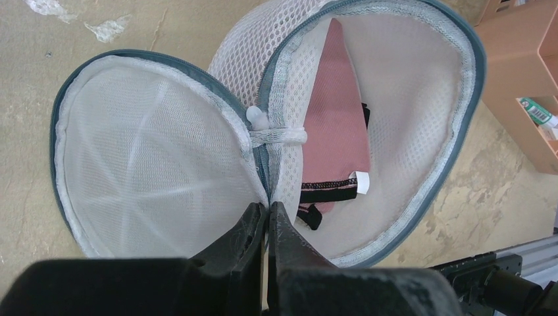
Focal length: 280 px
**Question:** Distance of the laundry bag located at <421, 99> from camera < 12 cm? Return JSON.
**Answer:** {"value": false}

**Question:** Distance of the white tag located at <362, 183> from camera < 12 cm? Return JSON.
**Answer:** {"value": false}

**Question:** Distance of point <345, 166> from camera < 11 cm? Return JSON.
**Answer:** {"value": false}

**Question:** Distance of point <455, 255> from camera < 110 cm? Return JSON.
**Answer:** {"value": true}

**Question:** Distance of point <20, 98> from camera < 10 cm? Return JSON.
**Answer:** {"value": false}

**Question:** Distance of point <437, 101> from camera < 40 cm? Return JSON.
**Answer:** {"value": true}

